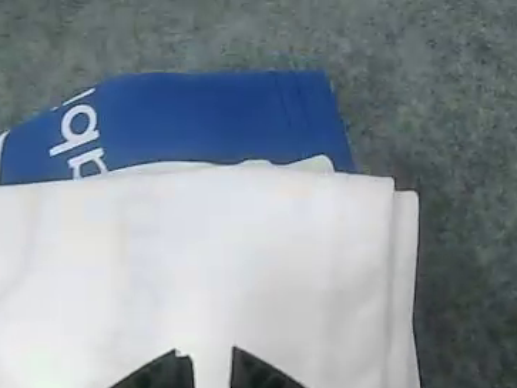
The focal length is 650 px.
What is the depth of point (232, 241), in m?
0.185
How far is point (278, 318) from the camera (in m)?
0.182
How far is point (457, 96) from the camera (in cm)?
28.4
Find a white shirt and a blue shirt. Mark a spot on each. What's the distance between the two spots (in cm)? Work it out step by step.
White shirt: at (73, 276), depth: about 19.0 cm
Blue shirt: at (171, 119), depth: about 20.2 cm
Difference in the image plane: about 5.6 cm
Depth difference = 20.2 - 19.0 = 1.2 cm
Distance = sqrt(difference in the image plane^2 + depth difference^2) = sqrt(5.6^2 + 1.2^2) = 5.7 cm
